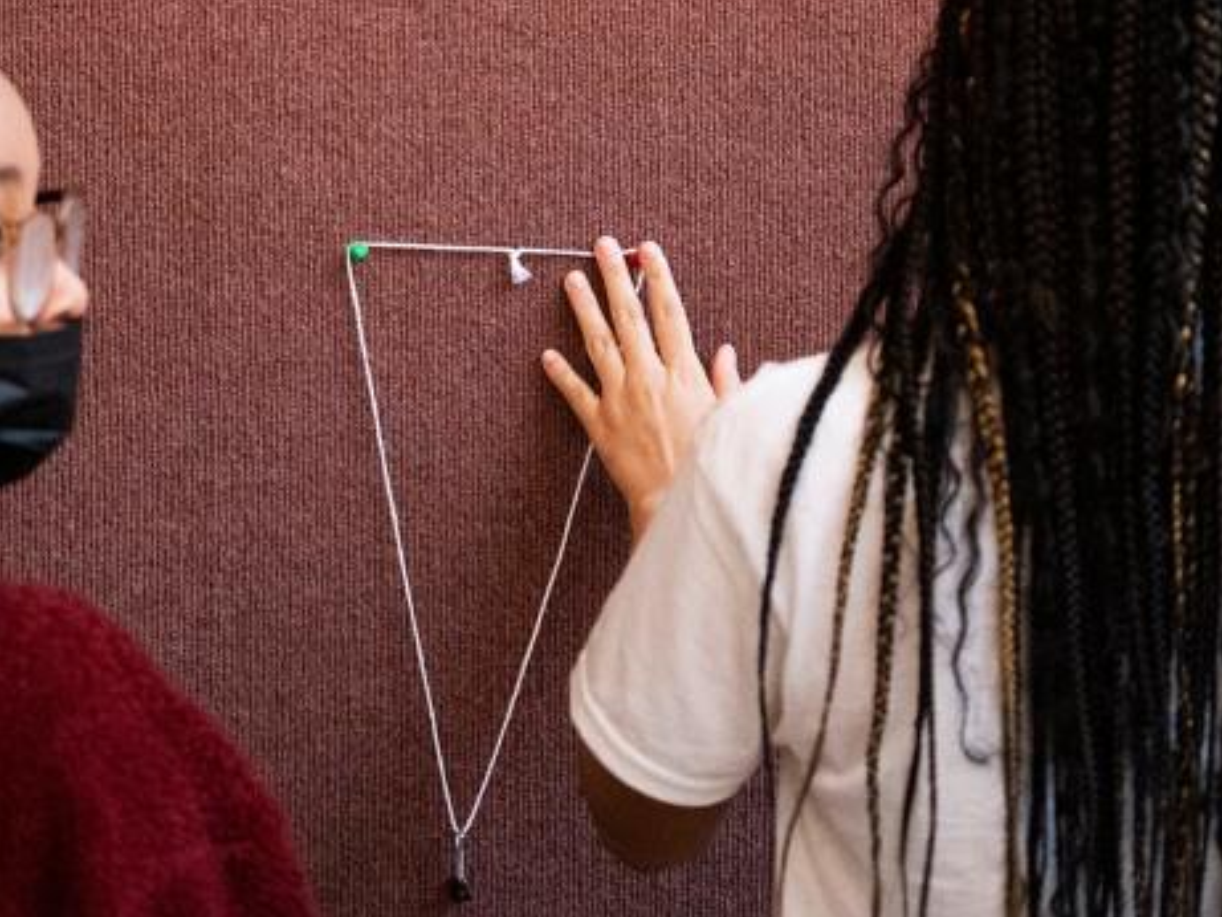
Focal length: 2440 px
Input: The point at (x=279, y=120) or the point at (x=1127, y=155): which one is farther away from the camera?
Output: Looks like the point at (x=279, y=120).
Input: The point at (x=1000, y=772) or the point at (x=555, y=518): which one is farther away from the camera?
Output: Looks like the point at (x=555, y=518).
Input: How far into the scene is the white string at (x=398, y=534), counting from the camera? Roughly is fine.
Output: I'd say 1.4m.
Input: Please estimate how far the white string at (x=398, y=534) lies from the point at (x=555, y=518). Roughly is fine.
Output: I'd say 0.1m.
